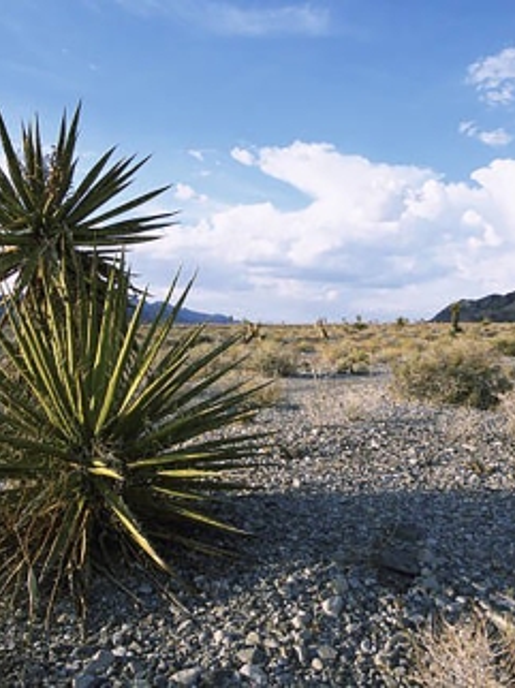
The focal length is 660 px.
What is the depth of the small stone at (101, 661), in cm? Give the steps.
Endpoints: (87, 673), (111, 651)
True size ≈ 16.9 cm
Apparent size = √((111 − 87)² + (673 − 651)²) = 33 px
Depth = focal length × true size / apparent size = 660 × 16.9 / 33 = 338.0 cm
